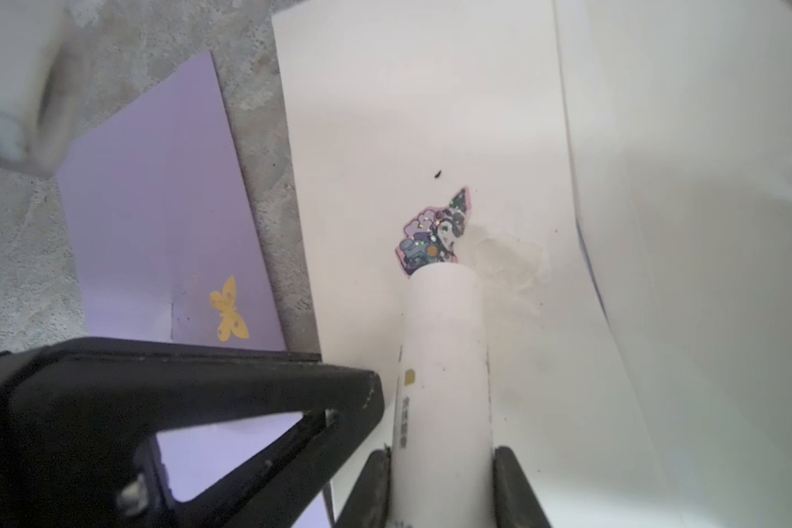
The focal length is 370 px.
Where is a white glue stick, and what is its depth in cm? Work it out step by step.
Position in the image: (441, 337)
Edge pixels: (394, 414), (490, 414)
Apparent size = 490 - 394 = 96 px
True size ≈ 2.3 cm
Distance from the camera = focal length * true size / apparent size = 370 * 2.3 / 96 = 8.9 cm
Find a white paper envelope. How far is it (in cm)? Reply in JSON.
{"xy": [408, 100], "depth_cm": 14.0}
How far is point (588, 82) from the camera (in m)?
0.120
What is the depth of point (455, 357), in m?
0.094
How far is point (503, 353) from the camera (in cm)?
12.5
